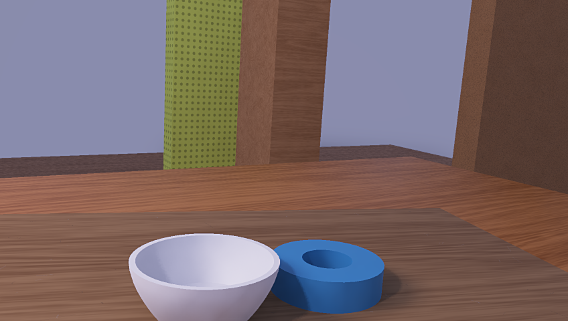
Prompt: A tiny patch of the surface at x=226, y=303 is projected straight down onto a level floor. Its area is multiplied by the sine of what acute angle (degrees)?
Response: 19

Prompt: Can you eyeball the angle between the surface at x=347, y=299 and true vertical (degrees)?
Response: 0

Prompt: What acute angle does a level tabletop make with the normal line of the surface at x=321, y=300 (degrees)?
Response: 0

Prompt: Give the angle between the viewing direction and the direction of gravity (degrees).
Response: 80

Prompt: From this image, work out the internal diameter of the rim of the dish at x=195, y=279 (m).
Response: 0.074

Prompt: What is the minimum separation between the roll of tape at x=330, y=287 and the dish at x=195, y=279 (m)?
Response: 0.009

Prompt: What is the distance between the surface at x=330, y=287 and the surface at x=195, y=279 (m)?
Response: 0.082

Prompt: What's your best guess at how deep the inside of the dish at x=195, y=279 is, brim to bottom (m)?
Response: 0.026

